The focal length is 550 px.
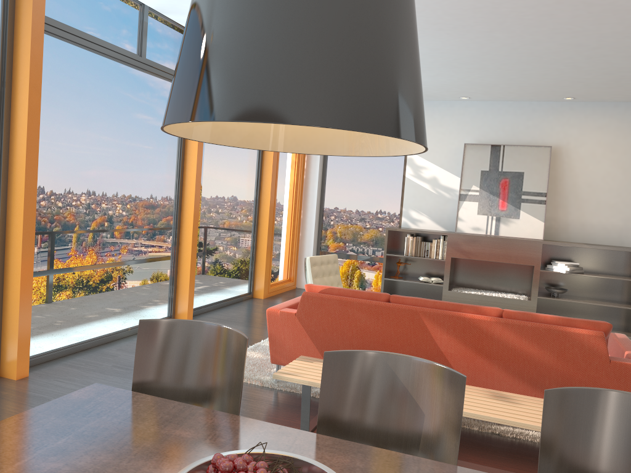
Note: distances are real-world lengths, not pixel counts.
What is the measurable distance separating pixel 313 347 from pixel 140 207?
8.13 ft

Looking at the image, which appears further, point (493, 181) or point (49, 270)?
point (493, 181)

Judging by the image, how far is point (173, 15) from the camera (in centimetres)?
522

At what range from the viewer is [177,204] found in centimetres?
603

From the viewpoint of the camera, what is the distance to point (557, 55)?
18.4 ft

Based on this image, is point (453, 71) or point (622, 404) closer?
point (622, 404)

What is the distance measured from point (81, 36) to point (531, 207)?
19.8 feet

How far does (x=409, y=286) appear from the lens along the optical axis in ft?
27.8

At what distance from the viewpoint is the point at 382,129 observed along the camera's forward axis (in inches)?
37.8

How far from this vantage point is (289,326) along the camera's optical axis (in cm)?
412

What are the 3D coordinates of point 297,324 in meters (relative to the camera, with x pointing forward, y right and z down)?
(4.09, -0.13, 0.70)

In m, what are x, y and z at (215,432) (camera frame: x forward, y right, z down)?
(1.76, -0.32, 0.65)

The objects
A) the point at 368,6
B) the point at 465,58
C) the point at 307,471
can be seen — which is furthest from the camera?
the point at 465,58

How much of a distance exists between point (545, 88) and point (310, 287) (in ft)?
15.9

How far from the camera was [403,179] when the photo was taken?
8.67 m

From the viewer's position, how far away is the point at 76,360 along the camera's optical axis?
4.57 metres

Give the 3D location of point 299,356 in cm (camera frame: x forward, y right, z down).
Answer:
(415, -12, 95)

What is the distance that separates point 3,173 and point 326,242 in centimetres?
580

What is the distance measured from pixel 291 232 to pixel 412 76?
792cm

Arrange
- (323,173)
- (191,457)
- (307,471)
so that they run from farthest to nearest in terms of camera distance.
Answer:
(323,173) → (191,457) → (307,471)

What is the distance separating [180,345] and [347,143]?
3.89 ft

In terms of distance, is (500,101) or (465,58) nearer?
(465,58)

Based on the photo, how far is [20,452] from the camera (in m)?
1.54
